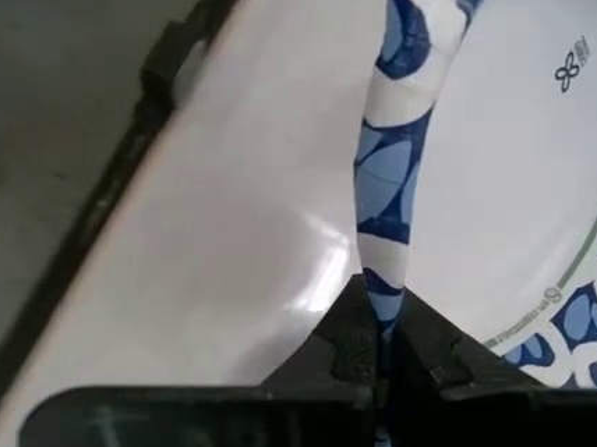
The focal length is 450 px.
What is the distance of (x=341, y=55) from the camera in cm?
39.7

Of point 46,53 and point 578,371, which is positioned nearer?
point 578,371

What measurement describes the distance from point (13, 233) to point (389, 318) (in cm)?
128.7

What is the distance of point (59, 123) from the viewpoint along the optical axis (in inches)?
46.45

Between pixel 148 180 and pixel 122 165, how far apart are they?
21 millimetres

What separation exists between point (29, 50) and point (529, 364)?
4.418ft

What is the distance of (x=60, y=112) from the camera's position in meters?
1.18

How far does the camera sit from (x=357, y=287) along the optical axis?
98 mm

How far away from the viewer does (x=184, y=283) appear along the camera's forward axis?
35.1cm

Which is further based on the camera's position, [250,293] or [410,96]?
[250,293]

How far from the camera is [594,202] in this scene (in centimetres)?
16.5

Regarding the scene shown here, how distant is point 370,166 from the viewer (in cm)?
7.7

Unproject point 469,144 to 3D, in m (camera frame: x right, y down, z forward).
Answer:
(0.052, -0.024, 0.133)

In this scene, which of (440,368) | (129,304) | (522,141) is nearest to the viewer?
(440,368)

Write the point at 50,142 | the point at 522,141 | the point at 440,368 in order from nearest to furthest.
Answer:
the point at 440,368, the point at 522,141, the point at 50,142

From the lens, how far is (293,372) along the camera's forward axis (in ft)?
0.21

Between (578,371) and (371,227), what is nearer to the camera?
(371,227)

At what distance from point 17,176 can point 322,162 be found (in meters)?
1.05

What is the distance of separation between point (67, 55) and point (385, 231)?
4.376 feet

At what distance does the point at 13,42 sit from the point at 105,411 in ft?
4.57

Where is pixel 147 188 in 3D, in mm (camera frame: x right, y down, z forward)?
(-112, -26, 346)

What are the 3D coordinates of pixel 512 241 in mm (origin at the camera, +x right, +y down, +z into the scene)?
(77, 7, 157)

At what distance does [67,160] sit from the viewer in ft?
3.88
